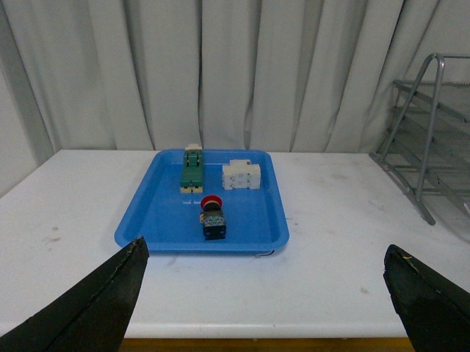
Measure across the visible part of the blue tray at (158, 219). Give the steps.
Physical span ≈ 26.1 cm
Edges: (133, 199), (281, 203)
Span in the image = sqrt((281 - 133)^2 + (203 - 199)^2) = 148 px
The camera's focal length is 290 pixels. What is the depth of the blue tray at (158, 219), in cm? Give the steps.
Depth = focal length * physical span / span in the image = 290 * 26.1 / 148 = 51.1 cm
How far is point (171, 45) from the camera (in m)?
0.586
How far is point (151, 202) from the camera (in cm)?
55.8
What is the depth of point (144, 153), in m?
0.743
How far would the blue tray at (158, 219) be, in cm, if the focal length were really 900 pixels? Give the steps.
Depth = focal length * physical span / span in the image = 900 * 26.1 / 148 = 158.7 cm
